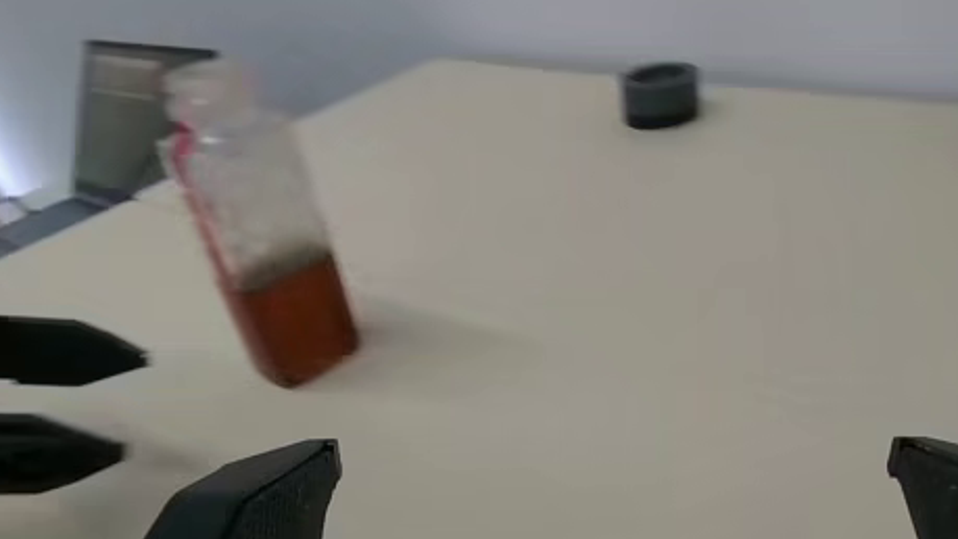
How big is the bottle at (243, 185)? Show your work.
Real size ≈ 15.6 cm
Opposite edges: (200, 63), (311, 379)
Apparent size = √((311 − 200)² + (379 − 63)²) = 335 px
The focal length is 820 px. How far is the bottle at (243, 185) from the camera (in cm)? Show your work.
Depth = focal length × real size / apparent size = 820 × 15.6 / 335 = 38.2 cm
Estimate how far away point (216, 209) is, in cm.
36.8
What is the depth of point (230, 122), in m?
0.36
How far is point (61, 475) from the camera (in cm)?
27.9
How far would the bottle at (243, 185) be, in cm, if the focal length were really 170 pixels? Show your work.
Depth = focal length × real size / apparent size = 170 × 15.6 / 335 = 7.9 cm
